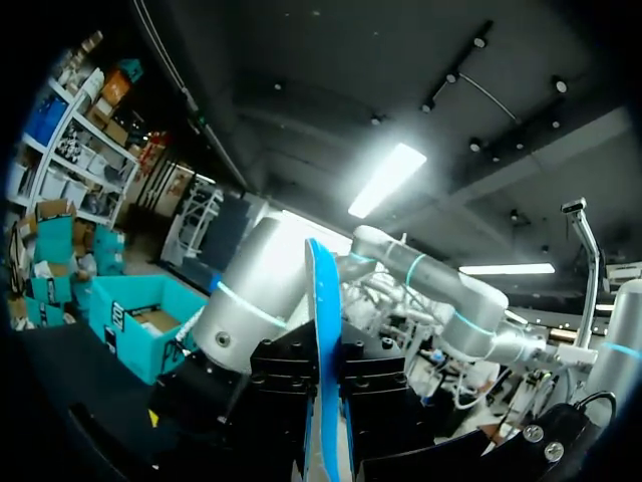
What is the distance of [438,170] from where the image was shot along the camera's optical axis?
2.364 metres

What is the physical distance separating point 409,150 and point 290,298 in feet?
5.960

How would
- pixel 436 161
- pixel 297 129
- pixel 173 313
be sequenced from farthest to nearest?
pixel 297 129 → pixel 436 161 → pixel 173 313

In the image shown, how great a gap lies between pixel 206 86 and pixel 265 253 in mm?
3360

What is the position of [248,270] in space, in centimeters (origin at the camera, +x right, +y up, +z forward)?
(-8.1, -2.4, 20.9)

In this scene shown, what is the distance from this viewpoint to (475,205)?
8.273 feet

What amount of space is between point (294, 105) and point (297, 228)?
288.0cm

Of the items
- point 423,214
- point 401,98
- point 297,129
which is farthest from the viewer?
point 423,214

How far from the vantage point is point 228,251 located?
178.0 cm

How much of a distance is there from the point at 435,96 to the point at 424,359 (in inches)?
113.70

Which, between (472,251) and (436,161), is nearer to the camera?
(436,161)

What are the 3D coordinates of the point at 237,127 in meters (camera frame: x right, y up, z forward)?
(-1.605, 2.155, 3.124)

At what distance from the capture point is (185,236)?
11.208 ft

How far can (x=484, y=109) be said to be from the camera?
1.223 m

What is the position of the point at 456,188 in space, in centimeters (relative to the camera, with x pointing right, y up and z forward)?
(171.3, 77.7, 234.4)

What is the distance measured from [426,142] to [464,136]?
0.496 m

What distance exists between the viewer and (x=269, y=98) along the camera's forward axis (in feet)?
7.756

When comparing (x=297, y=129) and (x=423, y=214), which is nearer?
(x=297, y=129)

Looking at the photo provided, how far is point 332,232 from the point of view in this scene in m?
4.984

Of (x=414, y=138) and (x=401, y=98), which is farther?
(x=414, y=138)

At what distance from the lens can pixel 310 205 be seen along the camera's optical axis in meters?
4.906

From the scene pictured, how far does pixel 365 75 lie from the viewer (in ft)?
5.195

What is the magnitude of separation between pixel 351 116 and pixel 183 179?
3729 mm
